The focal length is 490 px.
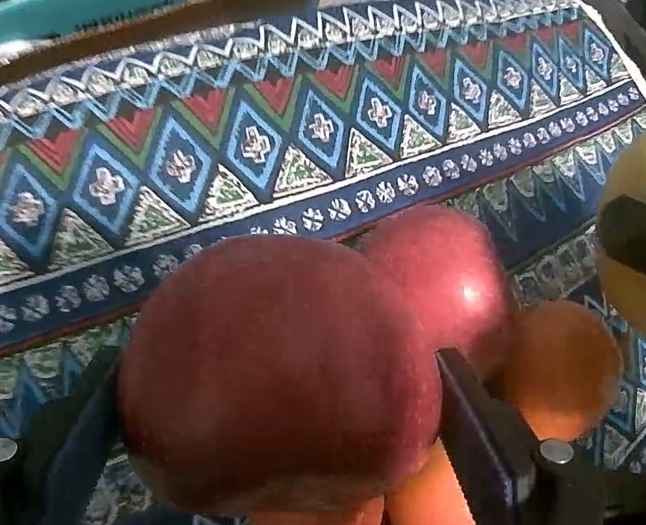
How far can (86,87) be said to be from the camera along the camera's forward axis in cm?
18.8

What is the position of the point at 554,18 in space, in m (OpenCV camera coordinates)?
(0.180, -0.178, 0.302)

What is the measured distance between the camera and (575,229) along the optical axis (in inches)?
10.54

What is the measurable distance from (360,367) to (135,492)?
12.9 cm

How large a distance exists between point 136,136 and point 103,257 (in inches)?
2.17

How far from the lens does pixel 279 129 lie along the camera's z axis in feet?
0.727

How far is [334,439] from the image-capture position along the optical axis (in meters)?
0.083

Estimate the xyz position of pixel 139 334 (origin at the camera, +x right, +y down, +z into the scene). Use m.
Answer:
(-0.036, 0.015, 0.090)

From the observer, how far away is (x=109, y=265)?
0.186 metres

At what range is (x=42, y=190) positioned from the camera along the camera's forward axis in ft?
0.581

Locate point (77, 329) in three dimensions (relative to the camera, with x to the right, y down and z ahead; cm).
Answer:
(-9.7, 2.8, 17.4)

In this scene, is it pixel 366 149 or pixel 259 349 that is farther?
pixel 366 149

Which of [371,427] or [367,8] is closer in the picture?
[371,427]

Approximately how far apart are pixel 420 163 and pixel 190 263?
0.587ft

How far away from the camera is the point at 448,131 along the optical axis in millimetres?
261

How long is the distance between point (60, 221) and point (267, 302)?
138 mm

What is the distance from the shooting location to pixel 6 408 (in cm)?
15.3

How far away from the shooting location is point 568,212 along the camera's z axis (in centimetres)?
27.0

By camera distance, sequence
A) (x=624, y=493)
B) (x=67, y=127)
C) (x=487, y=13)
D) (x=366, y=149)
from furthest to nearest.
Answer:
(x=487, y=13) > (x=366, y=149) > (x=67, y=127) > (x=624, y=493)

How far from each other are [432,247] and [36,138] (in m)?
0.168

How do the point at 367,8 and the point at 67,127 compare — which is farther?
the point at 367,8

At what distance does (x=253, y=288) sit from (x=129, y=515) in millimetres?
130

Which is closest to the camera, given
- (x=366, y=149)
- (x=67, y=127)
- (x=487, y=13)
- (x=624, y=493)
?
(x=624, y=493)
